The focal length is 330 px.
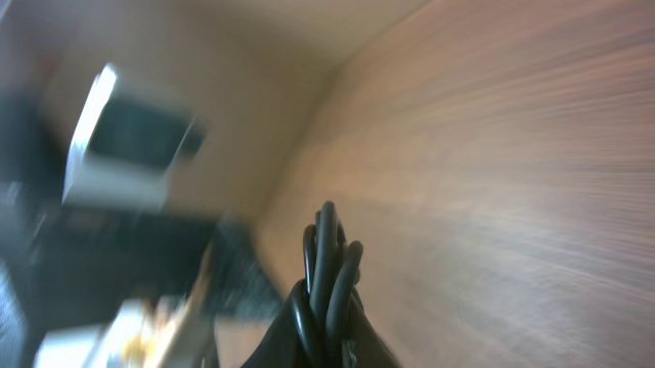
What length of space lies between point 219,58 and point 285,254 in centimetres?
58.1

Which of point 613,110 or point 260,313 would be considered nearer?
point 260,313

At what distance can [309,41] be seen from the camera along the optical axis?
92.3cm

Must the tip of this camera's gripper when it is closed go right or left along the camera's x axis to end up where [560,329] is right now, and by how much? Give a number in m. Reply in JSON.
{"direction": "right", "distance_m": 0.143}

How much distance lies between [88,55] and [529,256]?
100.8 centimetres

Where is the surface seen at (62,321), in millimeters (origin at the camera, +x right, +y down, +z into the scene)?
(-126, 66, 158)

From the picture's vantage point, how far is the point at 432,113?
42.6cm

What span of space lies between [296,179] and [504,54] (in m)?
0.534

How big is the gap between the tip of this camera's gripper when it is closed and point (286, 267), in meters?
0.527

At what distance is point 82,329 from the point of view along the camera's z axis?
0.163 m

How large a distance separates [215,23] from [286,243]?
0.639 metres

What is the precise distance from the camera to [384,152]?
0.488 metres

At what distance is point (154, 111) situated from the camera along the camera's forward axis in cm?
16.8

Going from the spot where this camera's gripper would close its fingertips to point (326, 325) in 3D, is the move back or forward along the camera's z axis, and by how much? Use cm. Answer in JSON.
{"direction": "back", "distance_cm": 2.1}

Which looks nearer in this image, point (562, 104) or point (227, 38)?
point (562, 104)

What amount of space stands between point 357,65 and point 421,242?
0.576 meters

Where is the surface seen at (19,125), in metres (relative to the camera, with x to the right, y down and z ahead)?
(-0.179, -0.034, 0.194)

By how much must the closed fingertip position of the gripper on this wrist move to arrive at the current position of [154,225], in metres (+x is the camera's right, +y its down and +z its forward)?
(-0.096, -0.011, 0.093)

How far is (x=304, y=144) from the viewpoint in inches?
34.67

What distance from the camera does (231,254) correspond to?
199mm

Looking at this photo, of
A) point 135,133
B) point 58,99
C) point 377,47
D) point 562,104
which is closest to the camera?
point 135,133

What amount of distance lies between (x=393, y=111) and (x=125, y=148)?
42.5 cm

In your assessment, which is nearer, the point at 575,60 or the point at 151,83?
the point at 575,60

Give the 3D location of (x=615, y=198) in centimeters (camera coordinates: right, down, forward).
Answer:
(18.2, 1.0, 20.5)

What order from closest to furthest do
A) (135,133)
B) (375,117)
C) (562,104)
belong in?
(135,133)
(562,104)
(375,117)

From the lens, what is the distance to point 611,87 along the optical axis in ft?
0.787

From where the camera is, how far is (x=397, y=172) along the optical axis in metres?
0.435
